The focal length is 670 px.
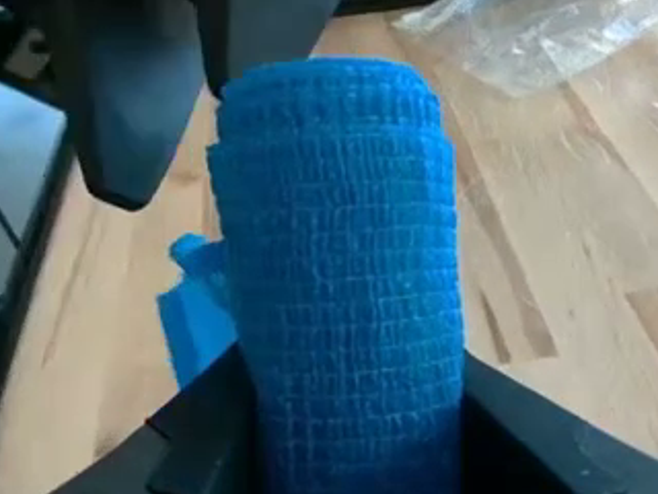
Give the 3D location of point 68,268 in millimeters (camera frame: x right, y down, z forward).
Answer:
(-157, 13, 392)

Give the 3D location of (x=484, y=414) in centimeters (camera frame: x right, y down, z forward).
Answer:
(1.8, 2.0, 8.0)

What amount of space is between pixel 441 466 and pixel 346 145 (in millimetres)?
42

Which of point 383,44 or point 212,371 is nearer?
point 212,371

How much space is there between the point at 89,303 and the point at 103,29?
0.838ft

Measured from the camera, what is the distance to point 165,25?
16.4 centimetres

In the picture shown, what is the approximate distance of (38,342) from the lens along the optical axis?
35.1 cm

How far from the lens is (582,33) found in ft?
1.676

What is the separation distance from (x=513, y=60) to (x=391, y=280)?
1.541ft

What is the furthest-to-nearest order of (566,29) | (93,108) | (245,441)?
(566,29), (93,108), (245,441)

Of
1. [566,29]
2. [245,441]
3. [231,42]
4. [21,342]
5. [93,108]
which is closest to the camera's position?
[245,441]

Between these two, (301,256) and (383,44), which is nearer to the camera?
(301,256)

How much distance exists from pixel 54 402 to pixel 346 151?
0.290 m

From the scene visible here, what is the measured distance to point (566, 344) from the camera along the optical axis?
327mm

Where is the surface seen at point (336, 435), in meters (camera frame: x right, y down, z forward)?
(0.001, 0.023, 0.083)

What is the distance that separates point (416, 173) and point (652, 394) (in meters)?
0.264

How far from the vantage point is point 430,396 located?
0.280 feet

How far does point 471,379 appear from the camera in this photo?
89 mm

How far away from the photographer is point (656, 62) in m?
0.505

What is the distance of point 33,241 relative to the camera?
41.3cm

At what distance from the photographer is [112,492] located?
5.9cm

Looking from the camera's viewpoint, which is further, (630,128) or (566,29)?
(566,29)

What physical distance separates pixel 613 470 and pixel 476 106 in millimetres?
441
